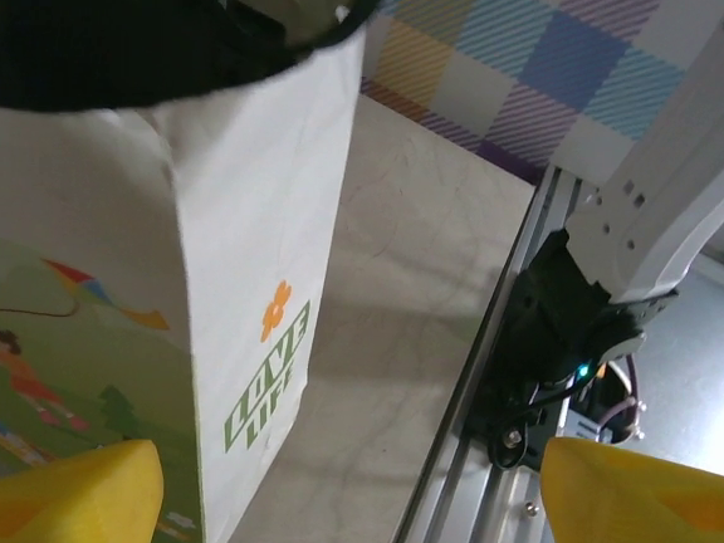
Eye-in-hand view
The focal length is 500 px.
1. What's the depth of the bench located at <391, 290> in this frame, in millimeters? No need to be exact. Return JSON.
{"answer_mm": 457}
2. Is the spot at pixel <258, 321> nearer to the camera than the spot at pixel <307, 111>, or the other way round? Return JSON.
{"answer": "spot at pixel <307, 111>"}
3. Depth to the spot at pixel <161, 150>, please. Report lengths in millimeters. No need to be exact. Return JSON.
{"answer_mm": 85}
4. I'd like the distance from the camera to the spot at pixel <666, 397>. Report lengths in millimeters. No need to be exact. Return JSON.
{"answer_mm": 472}
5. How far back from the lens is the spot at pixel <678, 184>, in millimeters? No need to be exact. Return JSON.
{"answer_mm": 253}
